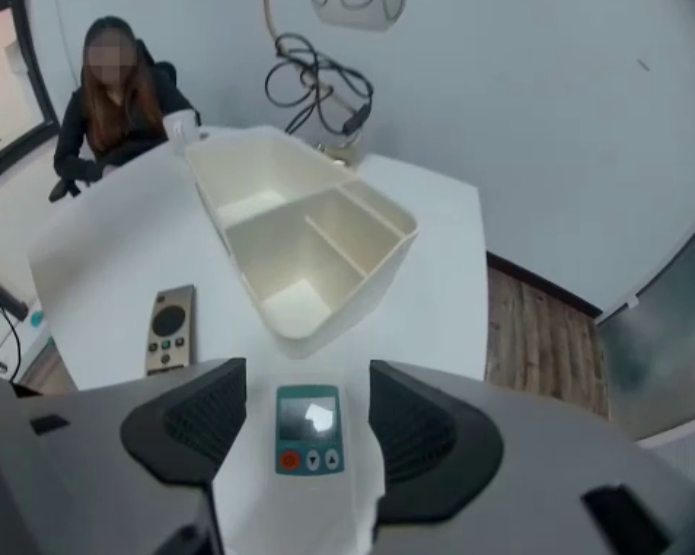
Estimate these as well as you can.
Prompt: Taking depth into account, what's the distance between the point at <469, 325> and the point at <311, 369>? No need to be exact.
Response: Around 17 cm.

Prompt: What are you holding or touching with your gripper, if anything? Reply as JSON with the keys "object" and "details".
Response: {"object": "white handheld device", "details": "between the gripper's fingers, with a teal panel, a small screen and three round buttons"}

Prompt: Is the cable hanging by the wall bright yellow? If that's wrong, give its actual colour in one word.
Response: Black

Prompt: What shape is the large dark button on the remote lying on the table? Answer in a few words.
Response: Round, like a disc

